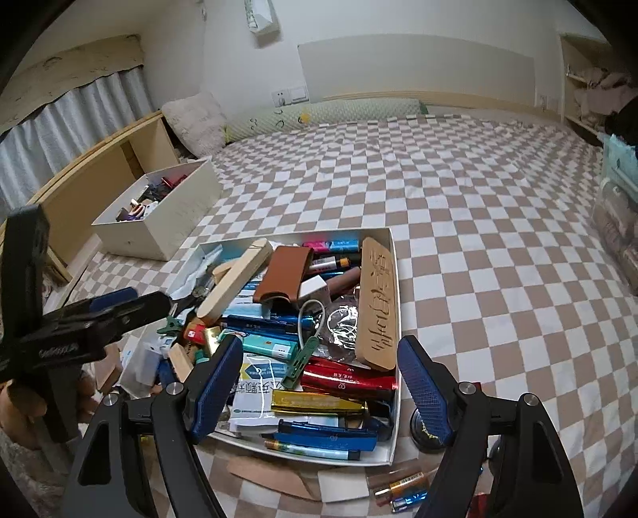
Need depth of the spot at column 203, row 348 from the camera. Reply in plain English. Looks like 9.6 inches.
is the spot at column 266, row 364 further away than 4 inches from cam Yes.
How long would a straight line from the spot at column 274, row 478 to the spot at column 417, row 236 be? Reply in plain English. Somewhere around 13.9 inches.
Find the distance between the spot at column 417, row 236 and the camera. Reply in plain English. Maybe 13.7 inches.
